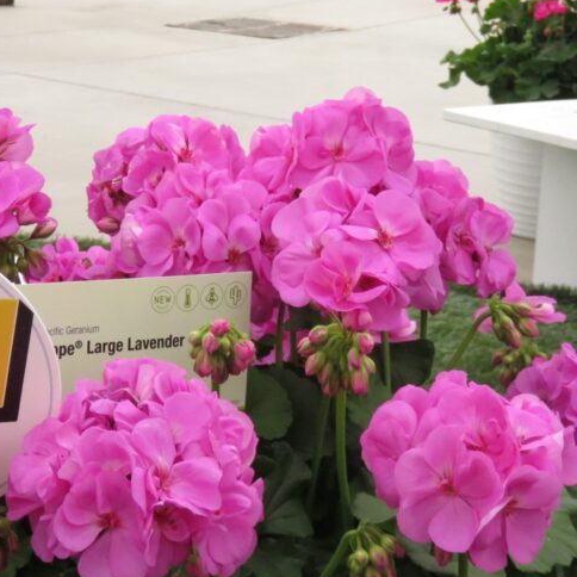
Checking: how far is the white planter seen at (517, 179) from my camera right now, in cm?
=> It's about 384.6 cm away.
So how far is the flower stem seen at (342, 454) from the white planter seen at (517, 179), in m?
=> About 2.608 m.
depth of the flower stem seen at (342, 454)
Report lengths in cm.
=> About 130.9 cm from the camera.
